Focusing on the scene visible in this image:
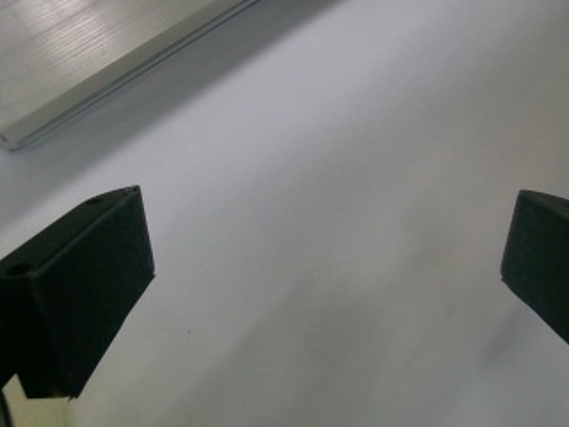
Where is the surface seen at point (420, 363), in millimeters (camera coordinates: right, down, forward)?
(45, 49, 124)

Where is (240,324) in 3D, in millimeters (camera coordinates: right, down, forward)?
(-15, 40, 140)

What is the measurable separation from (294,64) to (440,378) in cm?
16.9

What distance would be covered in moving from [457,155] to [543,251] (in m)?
0.090

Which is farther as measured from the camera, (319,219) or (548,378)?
(319,219)

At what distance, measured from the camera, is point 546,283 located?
0.273ft

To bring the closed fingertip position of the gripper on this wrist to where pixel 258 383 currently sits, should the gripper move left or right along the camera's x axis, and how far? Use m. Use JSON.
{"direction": "left", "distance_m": 0.023}

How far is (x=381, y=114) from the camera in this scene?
18.5 centimetres

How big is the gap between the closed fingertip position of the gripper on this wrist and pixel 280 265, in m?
0.046

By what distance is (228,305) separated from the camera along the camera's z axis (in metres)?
0.145

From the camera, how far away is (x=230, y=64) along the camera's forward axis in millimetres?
220

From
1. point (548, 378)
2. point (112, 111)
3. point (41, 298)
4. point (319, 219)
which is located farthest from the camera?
point (112, 111)

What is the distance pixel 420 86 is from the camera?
0.626 feet

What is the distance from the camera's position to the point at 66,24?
0.782 ft

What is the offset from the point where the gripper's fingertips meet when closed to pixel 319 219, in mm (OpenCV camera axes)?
(0, 1, 48)

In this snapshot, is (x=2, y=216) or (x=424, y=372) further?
(x=2, y=216)

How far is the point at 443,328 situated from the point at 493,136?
9.2cm

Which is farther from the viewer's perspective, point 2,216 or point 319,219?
point 2,216

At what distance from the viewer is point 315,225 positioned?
158mm

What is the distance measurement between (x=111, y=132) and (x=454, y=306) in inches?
7.15

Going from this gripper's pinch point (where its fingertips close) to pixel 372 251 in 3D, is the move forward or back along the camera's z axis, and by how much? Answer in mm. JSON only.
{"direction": "forward", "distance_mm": 37}

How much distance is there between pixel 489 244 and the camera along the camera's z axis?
5.61 inches

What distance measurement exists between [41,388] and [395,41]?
0.217m

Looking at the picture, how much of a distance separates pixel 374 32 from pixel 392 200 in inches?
4.50

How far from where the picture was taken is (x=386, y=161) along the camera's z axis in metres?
0.170

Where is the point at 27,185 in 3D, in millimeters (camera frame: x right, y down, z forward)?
(-125, -13, 192)

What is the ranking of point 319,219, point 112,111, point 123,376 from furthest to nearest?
point 112,111, point 319,219, point 123,376
